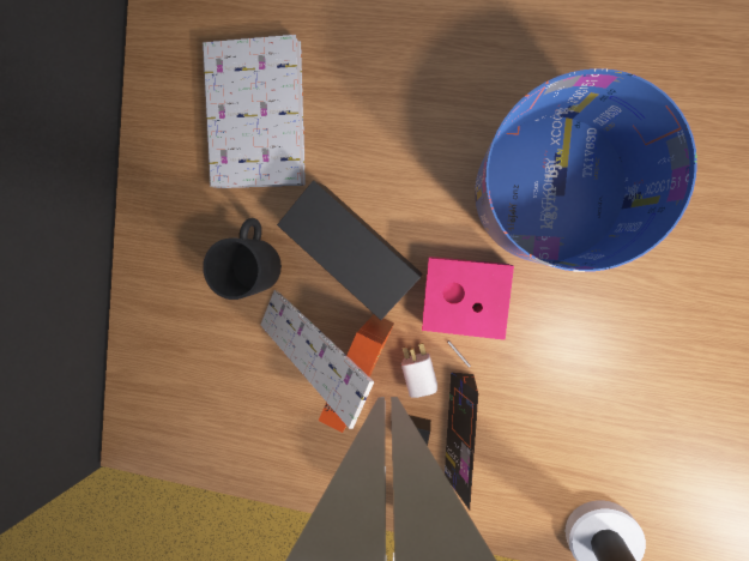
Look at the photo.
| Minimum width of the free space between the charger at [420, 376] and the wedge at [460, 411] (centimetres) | 1.9 |
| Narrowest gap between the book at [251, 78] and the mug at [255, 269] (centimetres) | 4.6 |
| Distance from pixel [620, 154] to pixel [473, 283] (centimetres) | 22.7 |
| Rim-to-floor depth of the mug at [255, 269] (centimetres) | 6.4 |
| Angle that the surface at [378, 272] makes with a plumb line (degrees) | 90 |
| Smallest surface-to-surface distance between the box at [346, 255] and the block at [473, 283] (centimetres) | 0.7 |
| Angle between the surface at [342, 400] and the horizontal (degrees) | 40 |
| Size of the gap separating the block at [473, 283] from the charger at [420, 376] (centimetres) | 2.3 |
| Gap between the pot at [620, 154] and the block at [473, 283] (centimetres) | 1.2 |
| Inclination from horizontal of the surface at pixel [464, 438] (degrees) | 67 |
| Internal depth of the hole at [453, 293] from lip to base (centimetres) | 1.1 |
